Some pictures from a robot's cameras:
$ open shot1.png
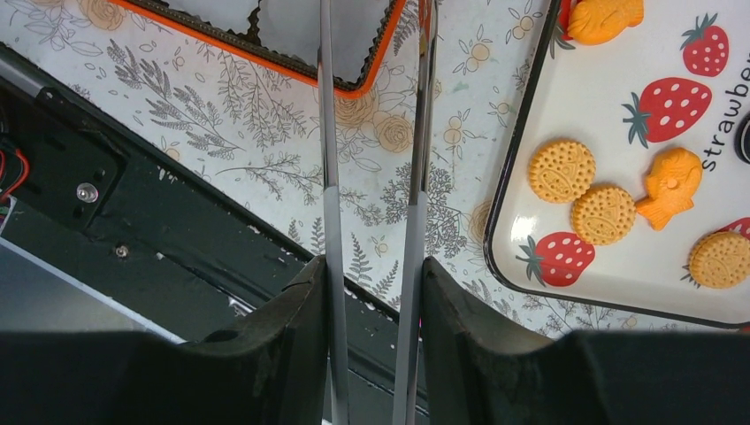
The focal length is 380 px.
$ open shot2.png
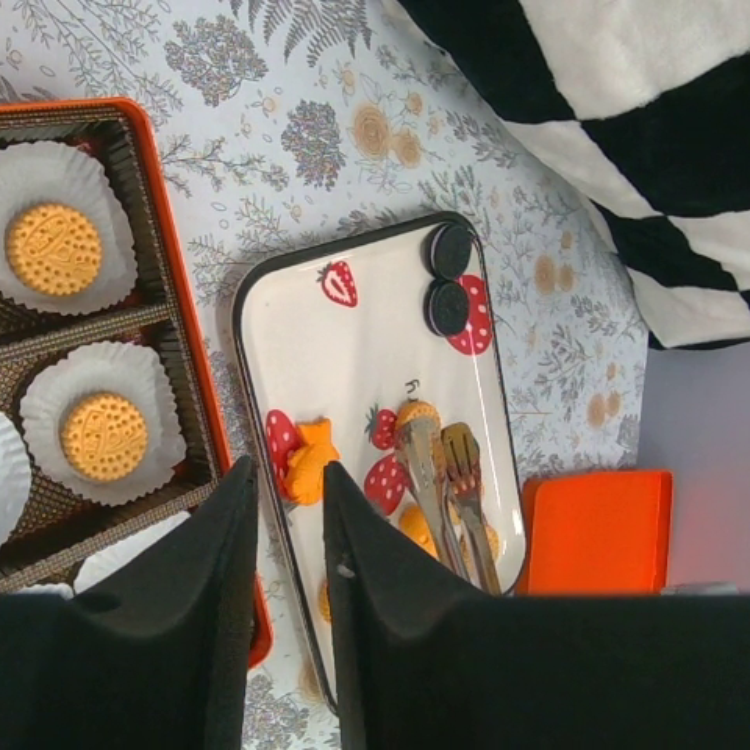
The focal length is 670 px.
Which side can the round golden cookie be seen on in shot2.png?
left
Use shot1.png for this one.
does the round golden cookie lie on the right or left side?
right
